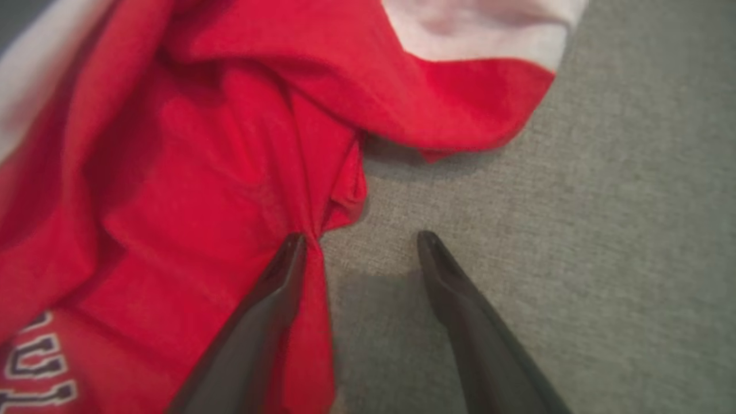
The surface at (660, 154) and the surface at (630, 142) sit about 1cm from each other.
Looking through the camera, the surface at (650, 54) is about 11cm away.
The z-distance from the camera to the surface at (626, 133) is 10cm.
